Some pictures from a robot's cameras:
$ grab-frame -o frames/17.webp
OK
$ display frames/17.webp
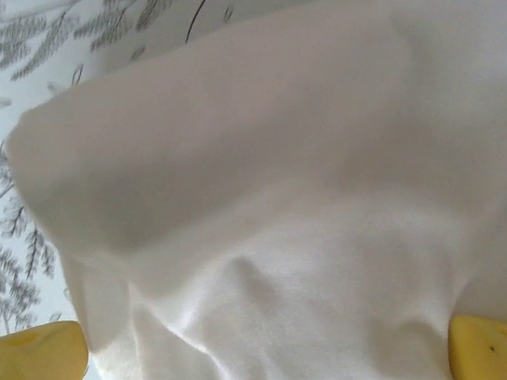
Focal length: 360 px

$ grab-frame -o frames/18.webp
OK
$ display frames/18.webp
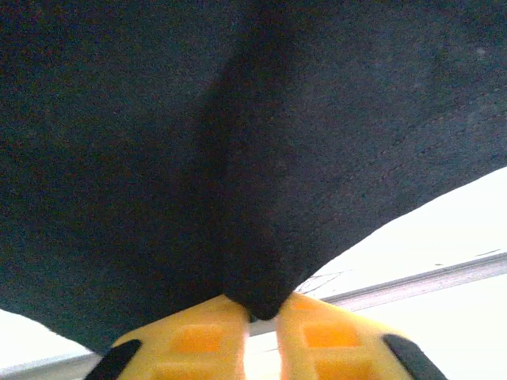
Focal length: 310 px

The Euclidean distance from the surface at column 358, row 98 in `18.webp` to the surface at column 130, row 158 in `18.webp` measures 6.6 cm.
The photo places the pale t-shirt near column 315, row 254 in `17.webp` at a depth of 9.6 cm.
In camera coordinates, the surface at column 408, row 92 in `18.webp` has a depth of 8.7 cm.
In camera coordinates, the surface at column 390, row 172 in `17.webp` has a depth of 9.4 cm.
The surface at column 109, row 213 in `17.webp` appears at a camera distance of 10.6 cm.
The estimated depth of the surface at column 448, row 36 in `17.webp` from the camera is 9.3 cm.
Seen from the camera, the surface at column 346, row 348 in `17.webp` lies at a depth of 9.2 cm.
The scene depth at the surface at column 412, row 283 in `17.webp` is 9.2 cm.
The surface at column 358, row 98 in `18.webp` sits 8.5 cm from the camera.
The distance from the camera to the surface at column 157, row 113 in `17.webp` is 10.4 cm.
